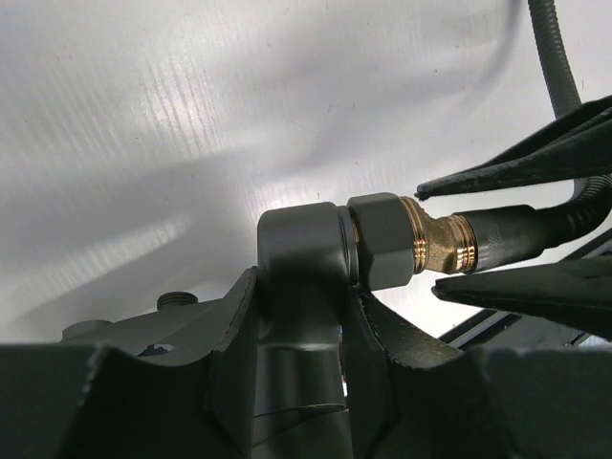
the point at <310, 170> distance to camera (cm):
22.3
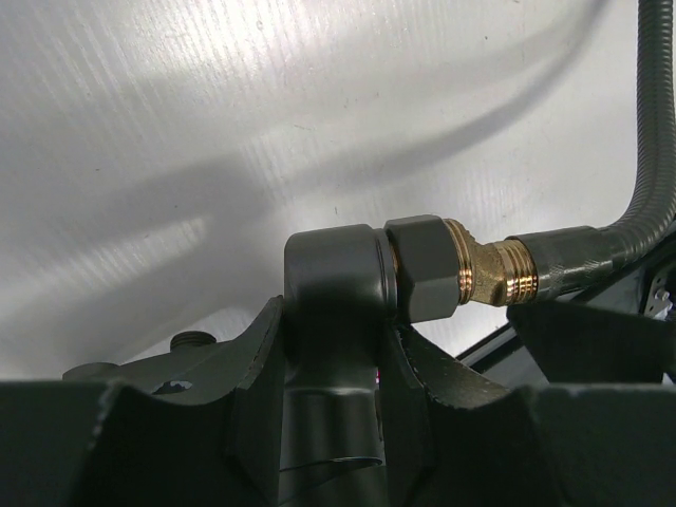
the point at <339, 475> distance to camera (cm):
11.7
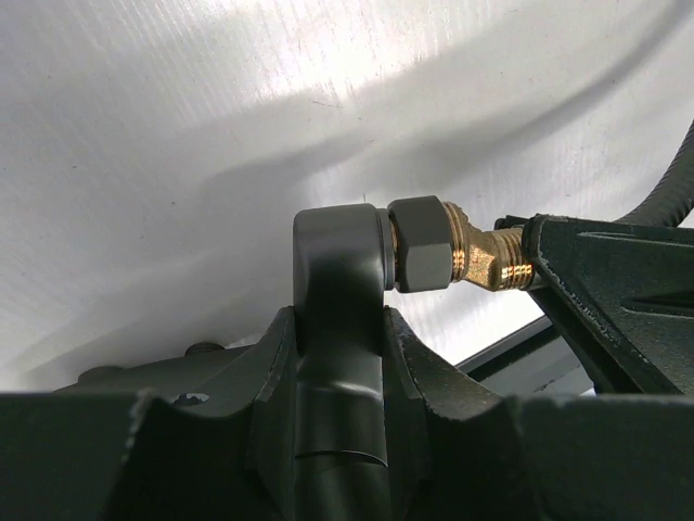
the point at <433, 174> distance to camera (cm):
18.4
